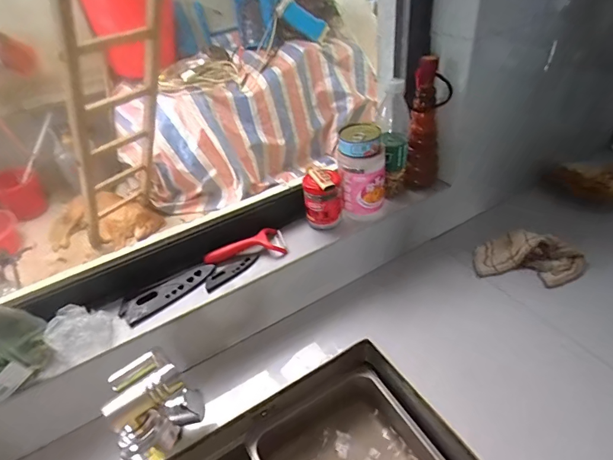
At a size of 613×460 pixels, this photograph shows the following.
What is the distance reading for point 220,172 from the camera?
2820 millimetres

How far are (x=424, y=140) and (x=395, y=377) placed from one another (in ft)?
1.428

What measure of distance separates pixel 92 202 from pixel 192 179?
71.1cm

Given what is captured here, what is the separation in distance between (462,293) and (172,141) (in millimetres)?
2310

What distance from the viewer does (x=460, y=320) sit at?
0.767m

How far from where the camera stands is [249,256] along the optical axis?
2.243 feet

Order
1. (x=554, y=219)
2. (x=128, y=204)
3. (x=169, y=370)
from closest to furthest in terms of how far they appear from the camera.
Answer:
(x=169, y=370) < (x=554, y=219) < (x=128, y=204)

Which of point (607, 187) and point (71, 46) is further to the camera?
point (71, 46)

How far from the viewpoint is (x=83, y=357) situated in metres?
0.555

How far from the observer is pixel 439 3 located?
0.609m

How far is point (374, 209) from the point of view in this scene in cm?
74.4

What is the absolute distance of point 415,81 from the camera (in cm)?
69.6

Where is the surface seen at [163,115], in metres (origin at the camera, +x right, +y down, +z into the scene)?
(-0.918, -0.731, 2.507)

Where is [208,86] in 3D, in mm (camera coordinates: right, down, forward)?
(-648, -951, 2598)

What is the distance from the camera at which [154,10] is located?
5.090 ft

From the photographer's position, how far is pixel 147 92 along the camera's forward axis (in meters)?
1.814

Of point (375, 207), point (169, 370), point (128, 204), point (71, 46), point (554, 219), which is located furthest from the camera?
point (128, 204)

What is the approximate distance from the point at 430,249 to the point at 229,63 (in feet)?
7.783

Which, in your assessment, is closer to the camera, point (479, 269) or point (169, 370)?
point (169, 370)

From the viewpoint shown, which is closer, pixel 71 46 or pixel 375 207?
pixel 375 207

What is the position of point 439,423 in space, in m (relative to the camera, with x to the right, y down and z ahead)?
(0.195, 0.285, 0.575)

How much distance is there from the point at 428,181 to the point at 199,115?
6.916 feet

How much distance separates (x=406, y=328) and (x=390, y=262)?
0.445ft
